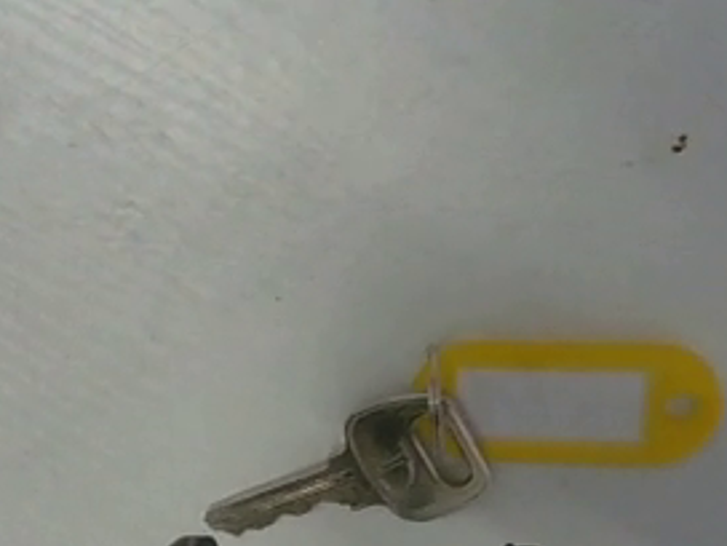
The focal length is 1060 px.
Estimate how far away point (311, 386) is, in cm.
17.7
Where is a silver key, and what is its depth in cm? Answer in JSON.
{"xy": [420, 469], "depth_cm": 17.9}
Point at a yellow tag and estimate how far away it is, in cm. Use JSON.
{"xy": [546, 402], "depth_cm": 17.1}
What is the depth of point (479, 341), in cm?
16.8
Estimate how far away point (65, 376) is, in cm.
18.2
